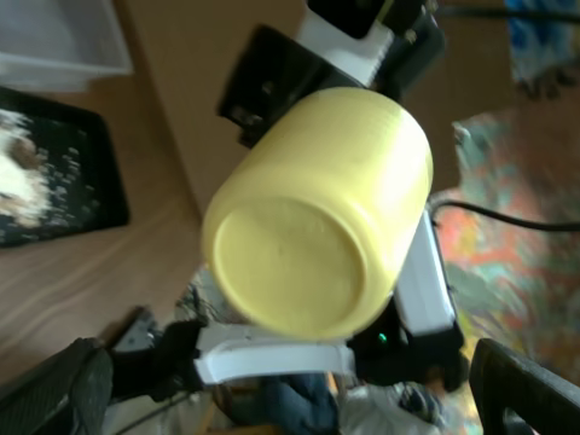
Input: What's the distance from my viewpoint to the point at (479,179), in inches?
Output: About 132.0 inches.
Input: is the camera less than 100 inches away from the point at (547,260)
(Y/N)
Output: N.
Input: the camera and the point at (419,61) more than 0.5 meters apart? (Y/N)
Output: N.
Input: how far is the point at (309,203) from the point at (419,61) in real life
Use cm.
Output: About 24.1 centimeters.
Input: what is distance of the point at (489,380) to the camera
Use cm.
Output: About 8.5 centimeters.
